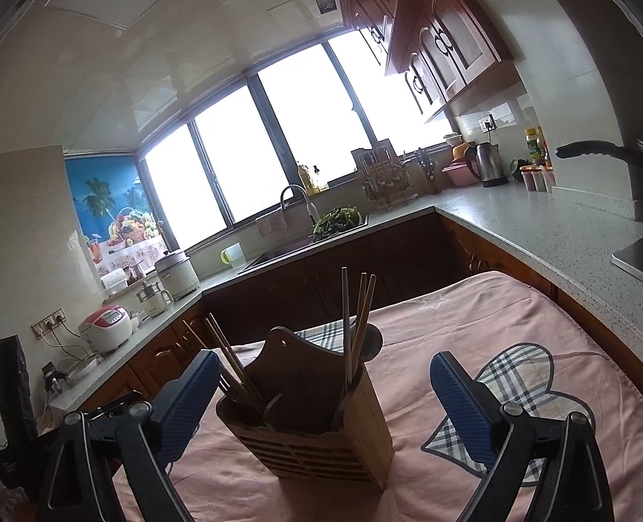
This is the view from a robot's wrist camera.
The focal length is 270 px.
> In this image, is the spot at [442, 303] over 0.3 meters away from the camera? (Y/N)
Y.
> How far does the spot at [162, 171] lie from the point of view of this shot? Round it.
2.2 meters.
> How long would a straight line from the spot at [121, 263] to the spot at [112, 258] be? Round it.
0.1 meters.
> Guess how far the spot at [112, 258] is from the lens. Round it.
1.6 meters.
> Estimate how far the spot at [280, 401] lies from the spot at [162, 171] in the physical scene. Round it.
2.7 meters.
